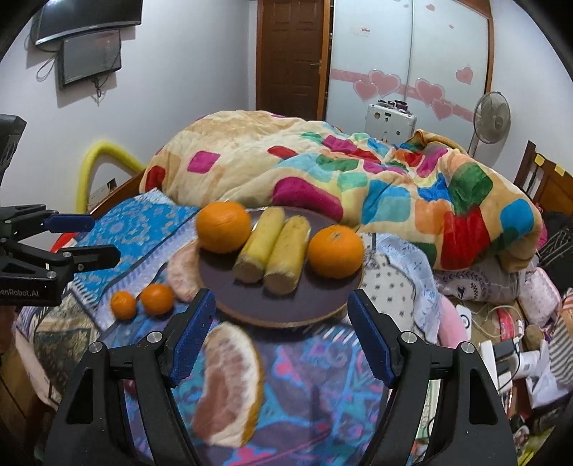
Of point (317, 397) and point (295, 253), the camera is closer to point (317, 397).
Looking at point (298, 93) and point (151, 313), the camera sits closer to point (151, 313).
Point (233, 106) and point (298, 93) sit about 30.3 inches from each other.
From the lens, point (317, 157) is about 23.7 inches away.
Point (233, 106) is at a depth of 85.8 inches.
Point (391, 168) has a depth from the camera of 23.7 inches.
